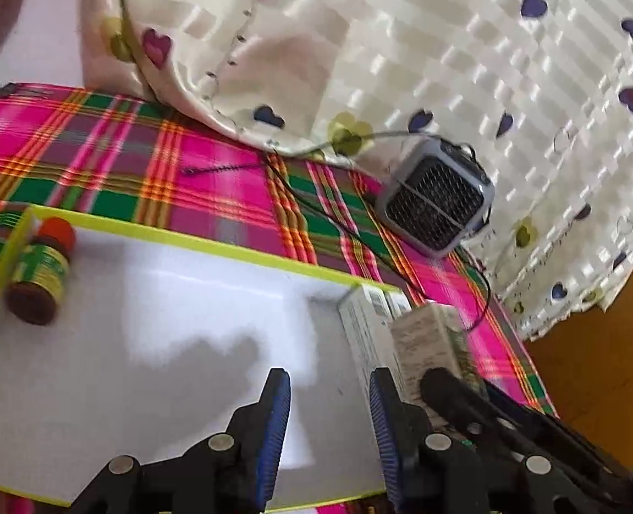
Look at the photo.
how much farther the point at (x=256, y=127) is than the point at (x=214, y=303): 181 millimeters
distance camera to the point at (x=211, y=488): 57 millimeters
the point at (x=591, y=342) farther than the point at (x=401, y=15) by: 402 millimeters
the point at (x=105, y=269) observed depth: 180 millimeters
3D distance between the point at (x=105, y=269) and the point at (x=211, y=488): 169 millimeters
